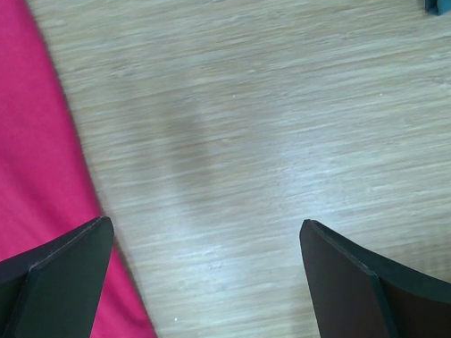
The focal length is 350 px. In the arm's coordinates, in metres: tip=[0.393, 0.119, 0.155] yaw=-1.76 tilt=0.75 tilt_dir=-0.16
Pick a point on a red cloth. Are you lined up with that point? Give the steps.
Red cloth: at (7, 186)
Going straight down, the gripper lands at: (212, 187)
Error right in the picture: about -0.168 m
Error up in the picture: about -0.001 m
Picture right, in the arm's axes = (cos(yaw), sin(yaw)) = (cos(-1.76), sin(-1.76)) = (-0.188, -0.982)
Picture up, in the arm's axes = (-sin(yaw), cos(yaw)) = (0.982, -0.188)
Move = error right * picture right + error up * picture up = -0.168 * (-0.188, -0.982) + (-0.001) * (0.982, -0.188) = (0.031, 0.165) m
Target = tip + move = (0.393, 0.119) + (0.031, 0.165) = (0.424, 0.284) m
Length of the move = sqrt(0.031^2 + 0.165^2) = 0.168 m
Lined up (within 0.02 m)? 0.168 >= 0.02, so no
